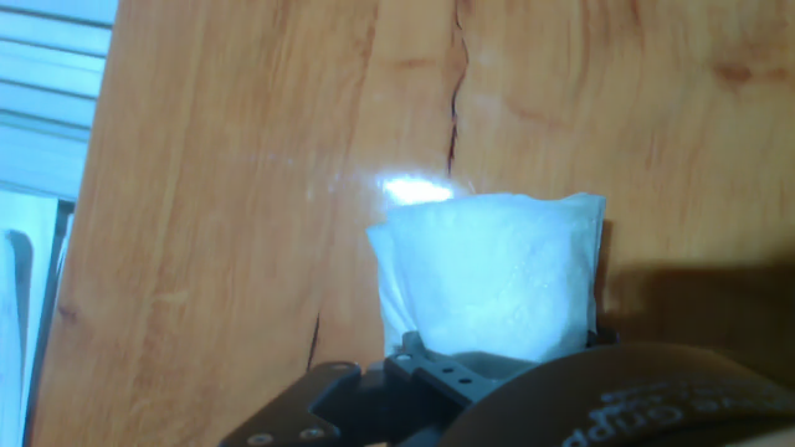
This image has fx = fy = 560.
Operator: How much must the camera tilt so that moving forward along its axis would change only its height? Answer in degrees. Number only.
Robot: 11
